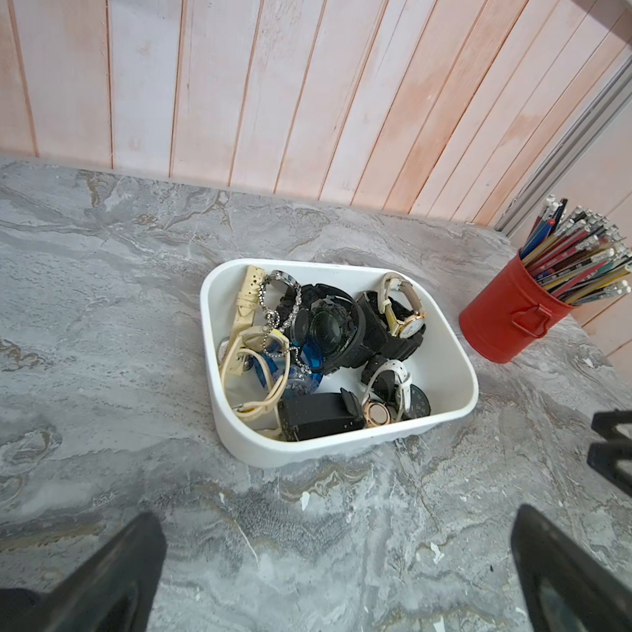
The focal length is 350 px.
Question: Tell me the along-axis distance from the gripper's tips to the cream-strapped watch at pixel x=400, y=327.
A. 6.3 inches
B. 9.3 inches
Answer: B

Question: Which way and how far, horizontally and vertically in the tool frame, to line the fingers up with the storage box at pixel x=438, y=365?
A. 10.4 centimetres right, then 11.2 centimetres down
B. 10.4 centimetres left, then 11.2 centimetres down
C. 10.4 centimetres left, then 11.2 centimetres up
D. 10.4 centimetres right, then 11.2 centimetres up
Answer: A

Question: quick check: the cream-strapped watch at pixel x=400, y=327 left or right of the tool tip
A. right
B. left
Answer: A

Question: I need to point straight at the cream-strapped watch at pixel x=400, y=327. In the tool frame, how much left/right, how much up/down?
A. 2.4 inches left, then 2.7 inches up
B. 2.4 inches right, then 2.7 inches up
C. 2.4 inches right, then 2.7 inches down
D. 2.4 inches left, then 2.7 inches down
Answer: C

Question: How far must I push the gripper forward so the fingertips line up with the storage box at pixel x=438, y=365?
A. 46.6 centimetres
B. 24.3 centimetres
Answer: B

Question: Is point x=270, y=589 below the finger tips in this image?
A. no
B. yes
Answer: B

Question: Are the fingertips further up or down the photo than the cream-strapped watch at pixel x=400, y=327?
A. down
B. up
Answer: A

